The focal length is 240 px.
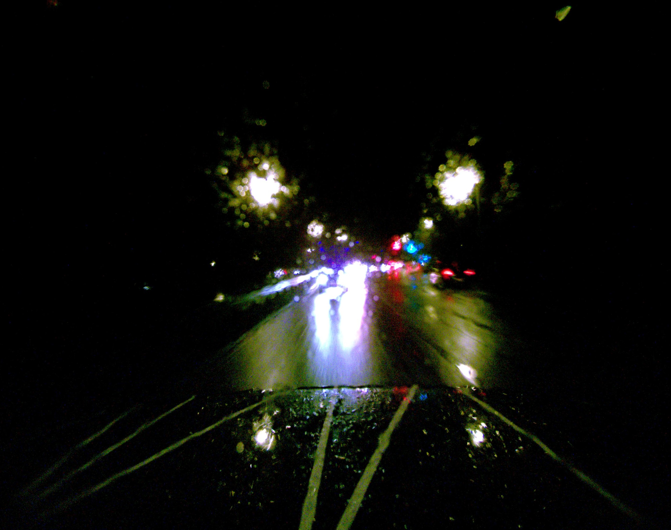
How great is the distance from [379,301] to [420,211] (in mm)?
33261

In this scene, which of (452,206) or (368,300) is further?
(452,206)

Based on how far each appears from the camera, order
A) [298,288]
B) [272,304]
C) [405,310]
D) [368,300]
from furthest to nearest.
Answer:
[298,288]
[368,300]
[272,304]
[405,310]

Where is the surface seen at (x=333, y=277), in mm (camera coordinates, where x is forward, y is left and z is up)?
(13556, 177, -535)

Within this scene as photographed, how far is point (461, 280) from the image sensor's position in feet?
42.6

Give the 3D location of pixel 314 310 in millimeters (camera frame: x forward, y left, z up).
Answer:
(8697, 820, -1593)

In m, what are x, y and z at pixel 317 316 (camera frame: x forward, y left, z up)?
(7.65, 0.62, -1.60)

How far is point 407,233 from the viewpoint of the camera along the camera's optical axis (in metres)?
56.8

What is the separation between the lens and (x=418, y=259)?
185 feet

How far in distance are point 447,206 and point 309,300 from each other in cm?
2871

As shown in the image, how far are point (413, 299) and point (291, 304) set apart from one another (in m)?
5.46

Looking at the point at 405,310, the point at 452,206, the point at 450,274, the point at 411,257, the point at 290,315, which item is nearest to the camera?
the point at 290,315

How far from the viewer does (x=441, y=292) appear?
1279 cm

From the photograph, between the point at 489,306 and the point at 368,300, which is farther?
the point at 489,306

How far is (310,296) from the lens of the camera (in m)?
12.5

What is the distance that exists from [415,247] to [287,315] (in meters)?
45.1

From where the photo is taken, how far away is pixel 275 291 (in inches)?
360

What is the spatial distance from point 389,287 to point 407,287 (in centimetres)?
124

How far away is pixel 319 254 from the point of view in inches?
1667

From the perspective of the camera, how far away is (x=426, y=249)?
55.6 meters

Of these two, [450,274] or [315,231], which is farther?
[315,231]

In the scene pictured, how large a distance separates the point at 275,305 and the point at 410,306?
5.09 meters

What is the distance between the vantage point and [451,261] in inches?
1475
